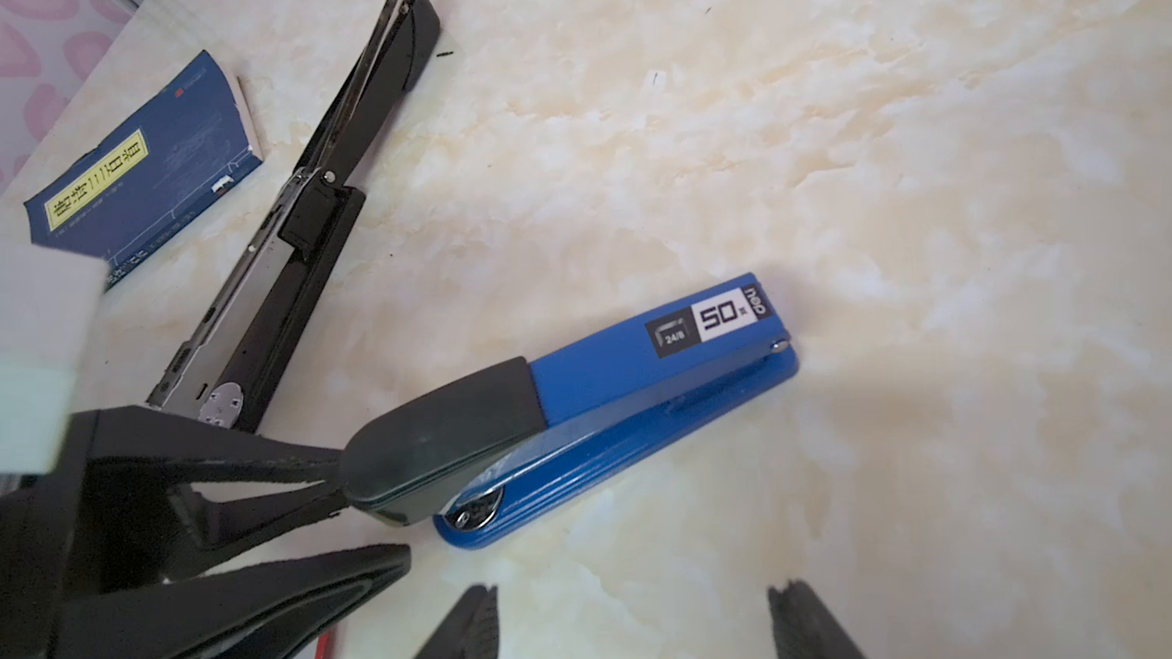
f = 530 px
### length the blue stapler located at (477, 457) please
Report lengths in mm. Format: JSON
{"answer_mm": 136}

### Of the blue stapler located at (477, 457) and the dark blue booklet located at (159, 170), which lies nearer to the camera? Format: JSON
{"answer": "blue stapler"}

